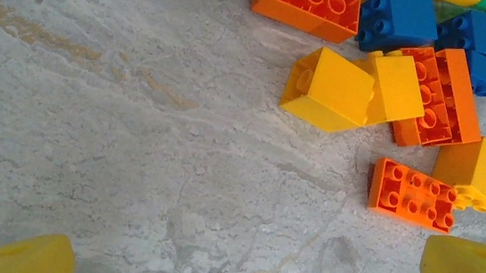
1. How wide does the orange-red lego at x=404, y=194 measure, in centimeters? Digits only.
3.2
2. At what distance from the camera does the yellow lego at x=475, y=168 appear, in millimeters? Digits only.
226
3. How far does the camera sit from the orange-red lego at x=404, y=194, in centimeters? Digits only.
21.4
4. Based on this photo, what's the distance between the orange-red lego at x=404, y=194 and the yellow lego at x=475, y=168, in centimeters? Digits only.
5.6
